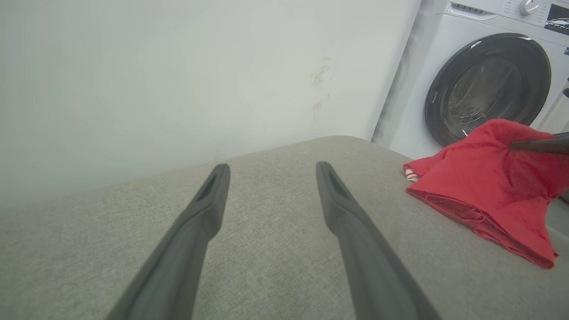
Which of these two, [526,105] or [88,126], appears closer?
[88,126]

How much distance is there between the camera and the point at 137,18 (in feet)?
1.112

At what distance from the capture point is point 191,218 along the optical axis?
7.3 centimetres

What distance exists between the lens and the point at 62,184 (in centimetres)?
35.4

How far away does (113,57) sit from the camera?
13.33 inches

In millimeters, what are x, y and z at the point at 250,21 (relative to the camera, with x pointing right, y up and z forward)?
(-72, 280, 465)

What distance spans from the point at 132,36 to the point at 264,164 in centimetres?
29.9

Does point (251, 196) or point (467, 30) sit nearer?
point (251, 196)

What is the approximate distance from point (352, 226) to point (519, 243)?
0.312 m

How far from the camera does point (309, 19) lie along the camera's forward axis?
52.9cm

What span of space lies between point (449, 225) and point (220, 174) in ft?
1.000

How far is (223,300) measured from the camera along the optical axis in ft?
0.480

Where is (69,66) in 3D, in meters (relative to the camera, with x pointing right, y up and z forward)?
(-0.316, 0.126, 0.305)

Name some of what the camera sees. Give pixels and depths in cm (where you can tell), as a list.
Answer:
- white washing machine [484,84]: 68.4 cm
- garment [484,186]
- pale wall [178,80]: 41.8 cm

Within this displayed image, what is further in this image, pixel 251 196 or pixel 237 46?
pixel 237 46

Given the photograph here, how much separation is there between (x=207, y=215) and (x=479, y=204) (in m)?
0.336

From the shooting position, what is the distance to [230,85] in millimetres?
498

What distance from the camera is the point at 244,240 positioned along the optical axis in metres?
0.194
